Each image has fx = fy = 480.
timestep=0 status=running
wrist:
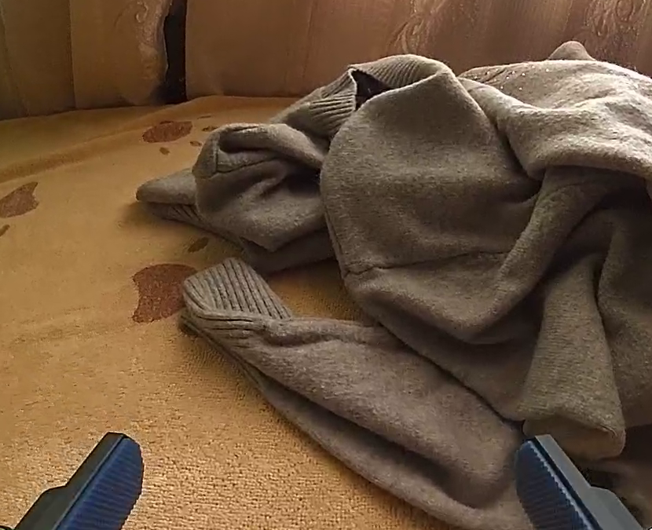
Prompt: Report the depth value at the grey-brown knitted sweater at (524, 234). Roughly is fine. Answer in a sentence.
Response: The depth of the grey-brown knitted sweater at (524, 234) is 183 mm.

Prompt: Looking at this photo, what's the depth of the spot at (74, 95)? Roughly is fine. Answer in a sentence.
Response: Relative to the camera, the spot at (74, 95) sits at a depth of 390 mm.

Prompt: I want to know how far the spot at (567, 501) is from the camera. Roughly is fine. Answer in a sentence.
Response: The spot at (567, 501) lies at roughly 78 mm from the camera.

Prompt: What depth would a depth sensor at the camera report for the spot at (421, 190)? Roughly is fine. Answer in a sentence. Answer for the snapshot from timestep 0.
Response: Relative to the camera, the spot at (421, 190) sits at a depth of 209 mm.

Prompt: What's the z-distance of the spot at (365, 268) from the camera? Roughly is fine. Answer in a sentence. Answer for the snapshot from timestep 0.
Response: From the lens, the spot at (365, 268) is about 212 mm away.

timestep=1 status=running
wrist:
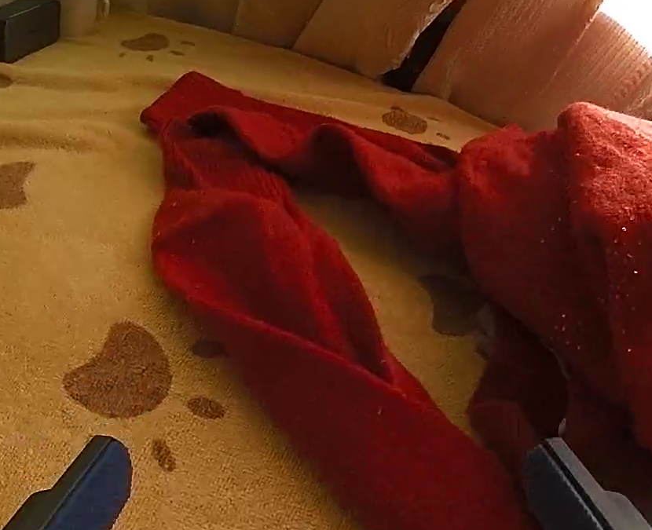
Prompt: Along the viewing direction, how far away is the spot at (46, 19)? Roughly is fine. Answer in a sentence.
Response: Judging by eye, the spot at (46, 19) is 312 mm from the camera.

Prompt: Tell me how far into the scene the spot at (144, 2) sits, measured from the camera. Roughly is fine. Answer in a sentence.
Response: Looking through the camera, the spot at (144, 2) is about 397 mm away.

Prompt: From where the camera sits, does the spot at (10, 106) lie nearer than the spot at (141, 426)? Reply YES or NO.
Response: NO

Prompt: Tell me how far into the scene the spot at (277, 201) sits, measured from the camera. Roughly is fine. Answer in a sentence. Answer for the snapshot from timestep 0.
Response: Measured from the camera, the spot at (277, 201) is 237 mm away.

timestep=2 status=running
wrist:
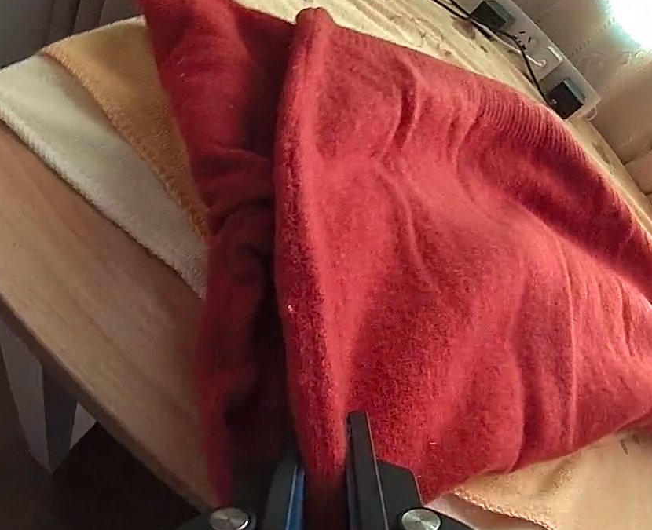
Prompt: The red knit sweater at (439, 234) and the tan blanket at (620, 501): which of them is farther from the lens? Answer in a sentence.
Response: In terms of distance to the camera, between the red knit sweater at (439, 234) and the tan blanket at (620, 501) the larger belongs to the tan blanket.

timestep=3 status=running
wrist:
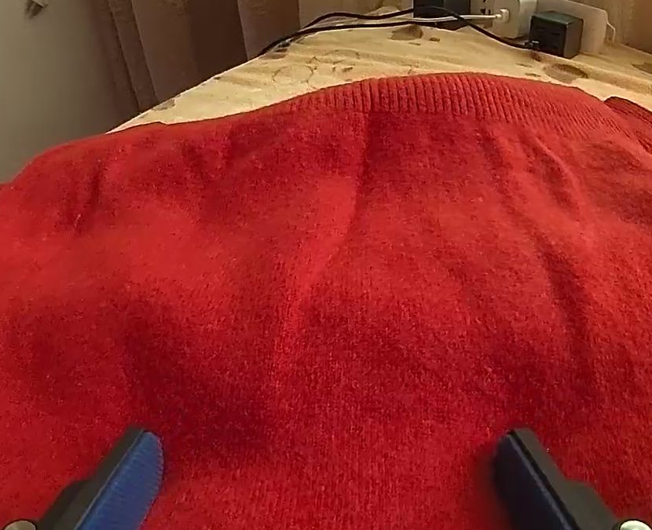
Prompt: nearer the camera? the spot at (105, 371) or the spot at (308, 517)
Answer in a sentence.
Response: Between the spot at (105, 371) and the spot at (308, 517), the one more in the foreground is the spot at (308, 517).

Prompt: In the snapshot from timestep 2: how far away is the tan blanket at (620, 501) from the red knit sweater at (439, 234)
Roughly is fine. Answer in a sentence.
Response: The distance of the red knit sweater at (439, 234) from the tan blanket at (620, 501) is about 205 mm.

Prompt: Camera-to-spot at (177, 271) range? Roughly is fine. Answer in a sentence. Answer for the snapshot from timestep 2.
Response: The image puts the spot at (177, 271) at a depth of 154 mm.

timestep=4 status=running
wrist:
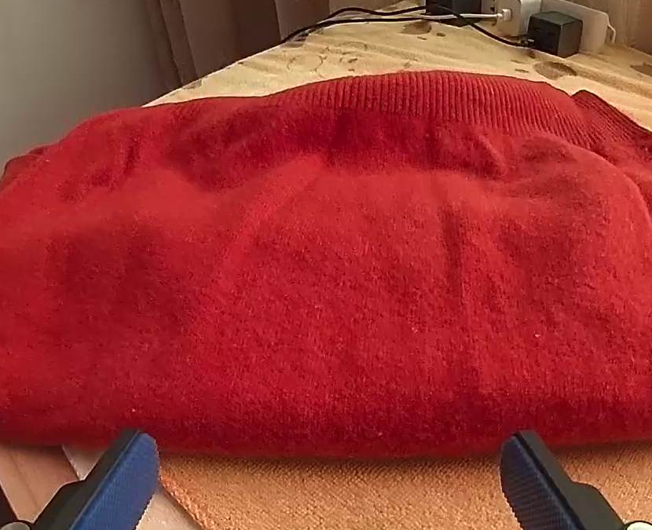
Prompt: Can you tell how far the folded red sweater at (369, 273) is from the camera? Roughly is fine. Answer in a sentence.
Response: The folded red sweater at (369, 273) has a depth from the camera of 175 mm.

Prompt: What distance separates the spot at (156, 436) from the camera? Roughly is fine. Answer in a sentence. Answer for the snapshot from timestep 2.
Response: Looking through the camera, the spot at (156, 436) is about 125 mm away.

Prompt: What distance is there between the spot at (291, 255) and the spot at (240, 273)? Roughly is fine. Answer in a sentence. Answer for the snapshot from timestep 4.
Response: The real-world distance between the spot at (291, 255) and the spot at (240, 273) is approximately 21 mm.

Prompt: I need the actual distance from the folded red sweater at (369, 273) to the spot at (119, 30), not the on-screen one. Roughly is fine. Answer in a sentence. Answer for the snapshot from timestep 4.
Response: The distance of the folded red sweater at (369, 273) from the spot at (119, 30) is about 968 mm.

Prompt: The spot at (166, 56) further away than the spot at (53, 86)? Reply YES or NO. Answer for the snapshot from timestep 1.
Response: YES

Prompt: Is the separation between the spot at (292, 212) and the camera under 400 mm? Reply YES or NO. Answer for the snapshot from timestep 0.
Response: YES

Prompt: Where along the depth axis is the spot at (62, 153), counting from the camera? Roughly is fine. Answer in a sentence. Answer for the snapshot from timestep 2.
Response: The distance from the camera to the spot at (62, 153) is 148 mm.

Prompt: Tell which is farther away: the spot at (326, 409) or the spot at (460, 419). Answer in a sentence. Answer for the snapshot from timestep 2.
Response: Looking at the spot at (326, 409) and the spot at (460, 419), the one further back is the spot at (460, 419).

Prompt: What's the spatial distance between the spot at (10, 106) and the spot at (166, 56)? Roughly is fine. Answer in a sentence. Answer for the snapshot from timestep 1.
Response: Between the spot at (10, 106) and the spot at (166, 56), the distance is 136 mm.

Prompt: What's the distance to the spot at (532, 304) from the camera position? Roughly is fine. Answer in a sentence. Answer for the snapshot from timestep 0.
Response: The estimated depth of the spot at (532, 304) from the camera is 184 mm.

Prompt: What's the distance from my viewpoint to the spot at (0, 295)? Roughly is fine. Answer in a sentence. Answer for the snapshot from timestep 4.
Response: Judging by eye, the spot at (0, 295) is 183 mm from the camera.

